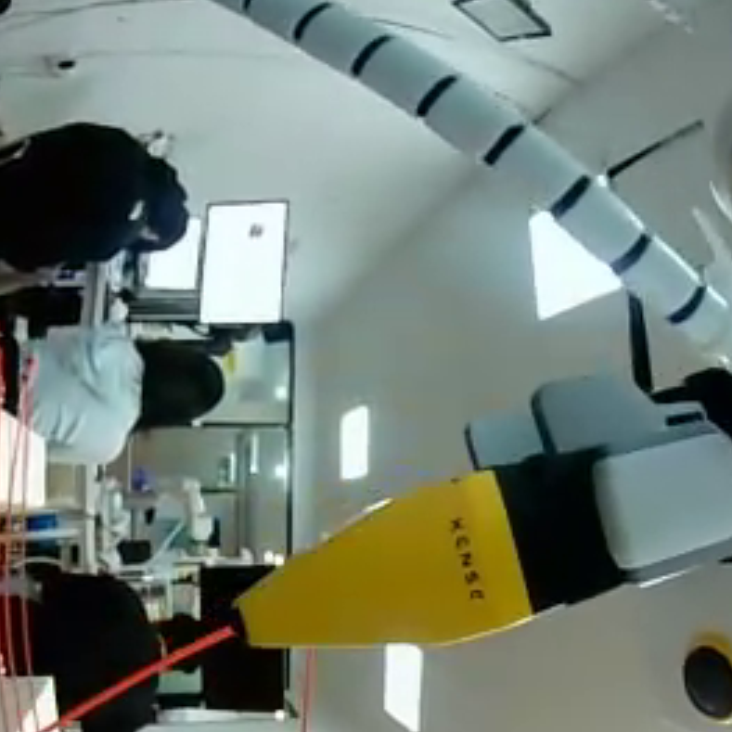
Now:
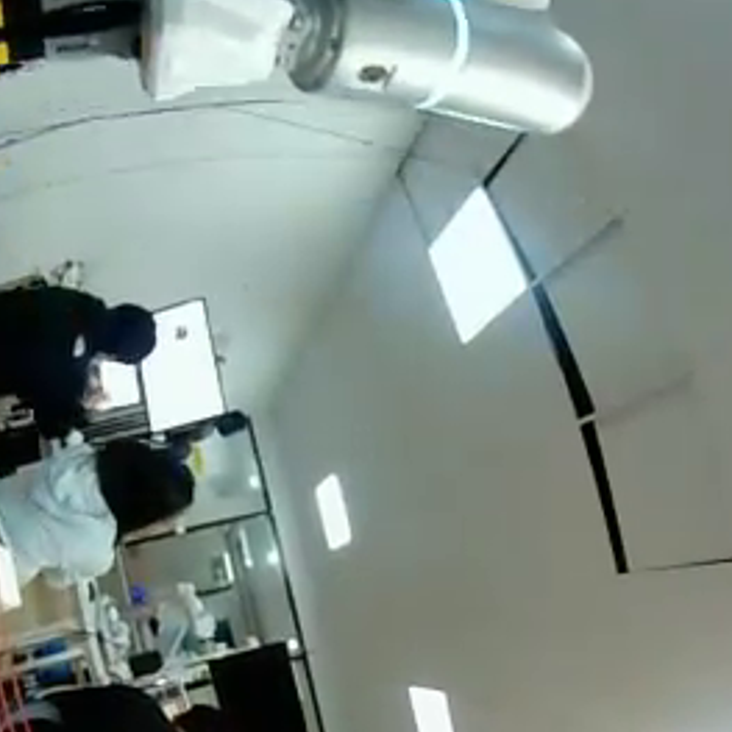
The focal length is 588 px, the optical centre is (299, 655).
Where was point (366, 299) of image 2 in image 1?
[448, 245]
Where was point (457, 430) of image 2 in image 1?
[507, 400]
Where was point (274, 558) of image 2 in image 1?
[282, 471]
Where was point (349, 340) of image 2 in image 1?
[418, 281]
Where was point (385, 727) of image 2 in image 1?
[353, 668]
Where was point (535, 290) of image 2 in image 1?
[629, 296]
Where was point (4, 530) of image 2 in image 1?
[27, 394]
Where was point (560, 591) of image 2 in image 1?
hidden
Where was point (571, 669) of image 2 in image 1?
[557, 668]
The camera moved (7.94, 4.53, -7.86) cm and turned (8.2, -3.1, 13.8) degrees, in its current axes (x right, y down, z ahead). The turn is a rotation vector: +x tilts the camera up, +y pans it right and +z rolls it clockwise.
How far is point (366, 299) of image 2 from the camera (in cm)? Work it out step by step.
Same point in image 1: (448, 245)
Lens distortion: too large to triangulate
Depth by eye ≈ 341.1 cm
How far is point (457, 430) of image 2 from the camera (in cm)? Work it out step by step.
Same point in image 1: (507, 400)
Lens distortion: too large to triangulate
Depth by eye ≈ 289.8 cm
